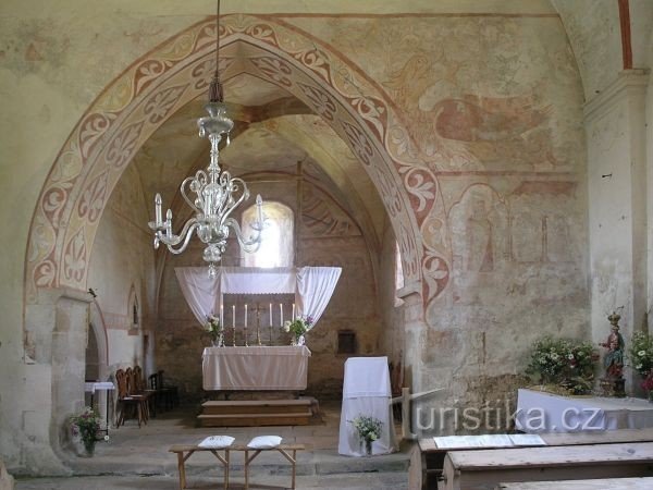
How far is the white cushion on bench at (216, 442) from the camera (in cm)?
706.4
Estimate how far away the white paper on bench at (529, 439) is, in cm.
479.7
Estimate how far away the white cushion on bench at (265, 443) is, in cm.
706.6
